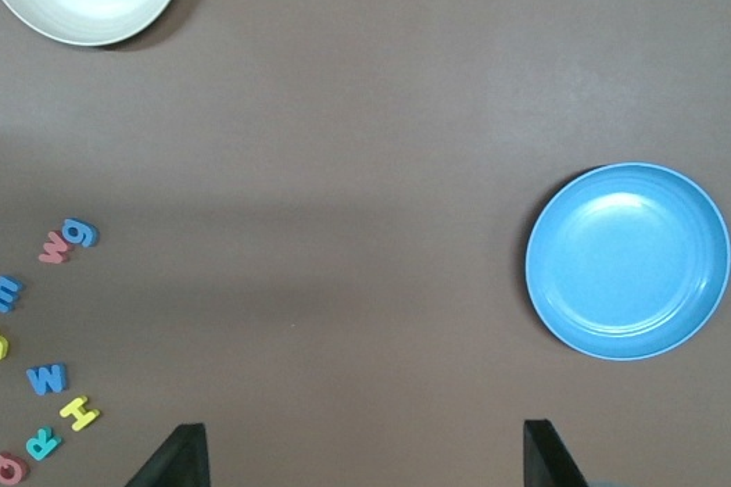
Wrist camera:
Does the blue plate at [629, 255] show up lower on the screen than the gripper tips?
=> No.
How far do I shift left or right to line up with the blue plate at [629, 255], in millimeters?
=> 241 millimeters to the right.
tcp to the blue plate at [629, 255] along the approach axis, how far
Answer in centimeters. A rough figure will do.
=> Around 37 centimeters.
